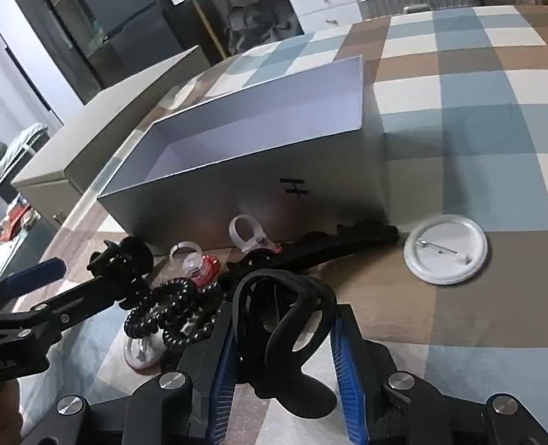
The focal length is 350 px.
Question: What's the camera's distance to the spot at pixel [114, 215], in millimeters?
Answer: About 239 millimeters.

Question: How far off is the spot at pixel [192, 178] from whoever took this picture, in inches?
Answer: About 7.3 inches.

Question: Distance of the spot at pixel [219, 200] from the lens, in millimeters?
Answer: About 194 millimeters.

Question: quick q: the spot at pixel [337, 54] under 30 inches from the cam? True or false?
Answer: True.

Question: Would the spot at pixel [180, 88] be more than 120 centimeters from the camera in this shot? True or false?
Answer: False.

